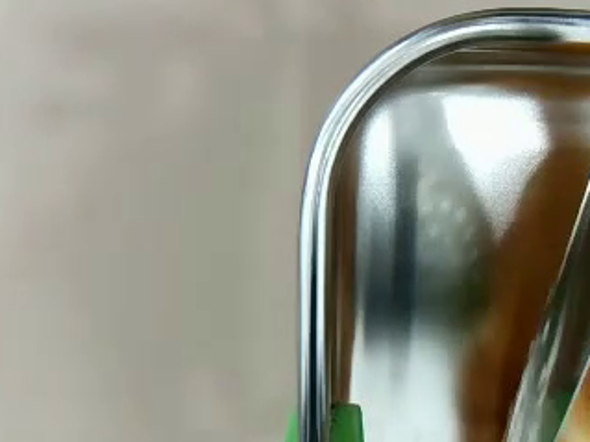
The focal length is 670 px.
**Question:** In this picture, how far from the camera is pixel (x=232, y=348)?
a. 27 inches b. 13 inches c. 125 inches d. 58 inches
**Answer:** b

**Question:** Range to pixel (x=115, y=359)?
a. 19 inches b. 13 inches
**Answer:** b

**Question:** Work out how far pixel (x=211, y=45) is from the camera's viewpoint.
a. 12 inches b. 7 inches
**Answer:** a

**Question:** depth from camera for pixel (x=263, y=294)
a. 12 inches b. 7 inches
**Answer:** a

